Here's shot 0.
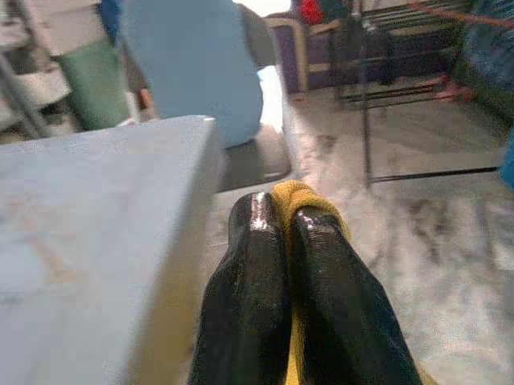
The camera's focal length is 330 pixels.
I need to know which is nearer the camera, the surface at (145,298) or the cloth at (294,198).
cloth at (294,198)
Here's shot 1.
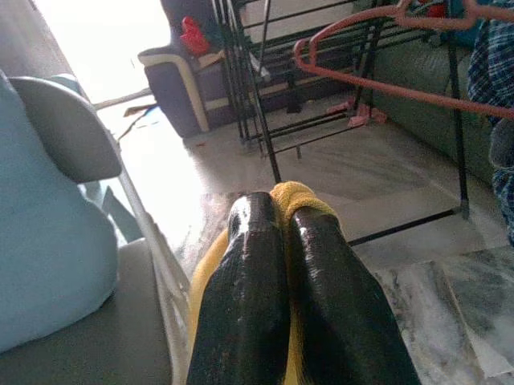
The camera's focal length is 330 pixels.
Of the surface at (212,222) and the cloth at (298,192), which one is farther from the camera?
surface at (212,222)
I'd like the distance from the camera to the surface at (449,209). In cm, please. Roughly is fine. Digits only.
109
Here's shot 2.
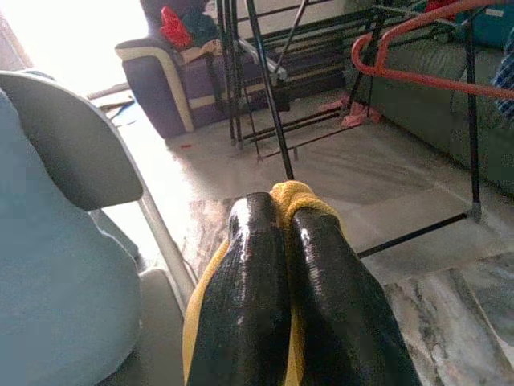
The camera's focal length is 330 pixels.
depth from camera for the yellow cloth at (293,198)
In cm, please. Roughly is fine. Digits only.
9
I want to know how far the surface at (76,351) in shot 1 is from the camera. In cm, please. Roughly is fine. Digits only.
47
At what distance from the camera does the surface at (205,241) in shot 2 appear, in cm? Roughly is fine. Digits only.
112
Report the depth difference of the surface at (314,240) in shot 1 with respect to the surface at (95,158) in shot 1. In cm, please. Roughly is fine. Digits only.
-44
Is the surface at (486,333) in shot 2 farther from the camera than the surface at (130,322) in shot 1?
yes
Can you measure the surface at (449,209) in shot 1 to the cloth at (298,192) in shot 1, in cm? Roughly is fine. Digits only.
117
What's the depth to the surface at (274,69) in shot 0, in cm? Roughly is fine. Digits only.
89
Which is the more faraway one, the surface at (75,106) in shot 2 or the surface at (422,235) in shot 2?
surface at (422,235) in shot 2
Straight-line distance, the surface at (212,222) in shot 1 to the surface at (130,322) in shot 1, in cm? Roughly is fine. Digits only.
76
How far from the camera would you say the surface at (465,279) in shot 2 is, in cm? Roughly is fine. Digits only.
88
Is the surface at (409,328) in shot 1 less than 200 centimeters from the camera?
yes
